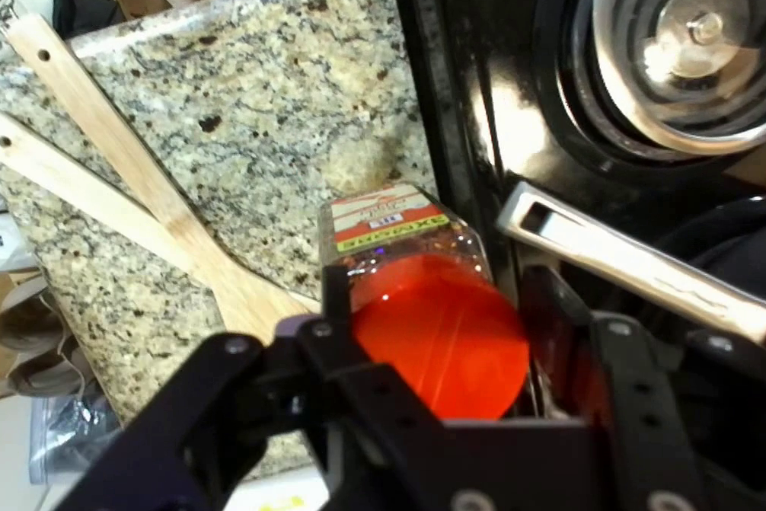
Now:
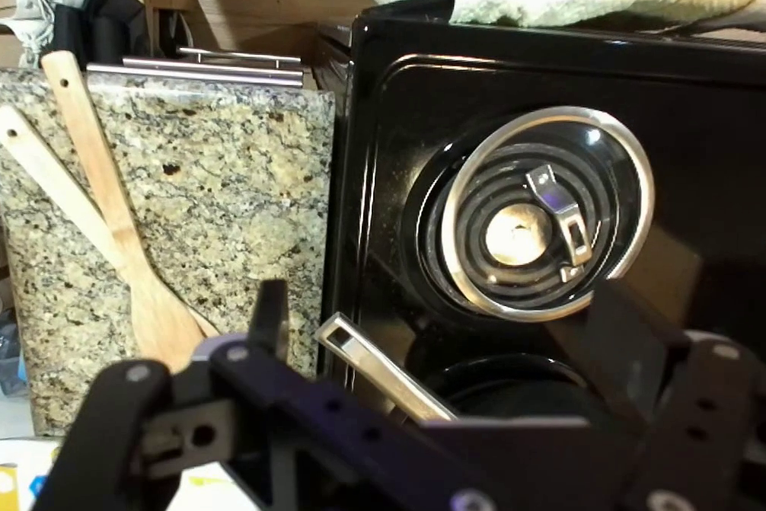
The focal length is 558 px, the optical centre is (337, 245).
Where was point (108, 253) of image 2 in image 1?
[172, 257]
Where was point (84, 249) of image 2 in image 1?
[141, 262]
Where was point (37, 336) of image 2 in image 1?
[124, 386]
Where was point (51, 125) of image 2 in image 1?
[48, 118]
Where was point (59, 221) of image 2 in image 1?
[101, 238]
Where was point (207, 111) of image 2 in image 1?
[230, 30]
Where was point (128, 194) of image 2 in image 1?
[170, 174]
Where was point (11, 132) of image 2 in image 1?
[3, 140]
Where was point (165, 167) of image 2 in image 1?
[202, 123]
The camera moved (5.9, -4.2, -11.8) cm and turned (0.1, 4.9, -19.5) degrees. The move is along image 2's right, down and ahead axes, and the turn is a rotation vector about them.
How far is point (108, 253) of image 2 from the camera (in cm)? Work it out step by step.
In image 1: (172, 257)
Lens distortion: small
With the camera's turn undone = (172, 257) rotated by (-0.1, -4.9, 19.5) degrees = (125, 193)
Shift in y = 193 - 253 = -60 px
Pixels from centre = 193 - 245 = -52 px
Depth = (focal length × move down - pixels from centre × move ahead) / shift = (558 × (-4.2) - (-52) × (-11.8)) / (-60) = (-2343.6 - 613.6) / (-60) = -2957.2 / (-60) = 49.3 cm
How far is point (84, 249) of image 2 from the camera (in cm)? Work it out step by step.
In image 1: (141, 262)
Lens distortion: small
With the camera's turn undone = (141, 262) rotated by (-0.1, -4.9, 19.5) degrees = (92, 187)
Shift in y = 187 - 249 = -62 px
Pixels from centre = 187 - 245 = -58 px
Depth = (focal length × move down - pixels from centre × move ahead) / shift = (558 × (-4.2) - (-58) × (-11.8)) / (-62) = (-2343.6 - 684.4) / (-62) = -3028 / (-62) = 48.8 cm
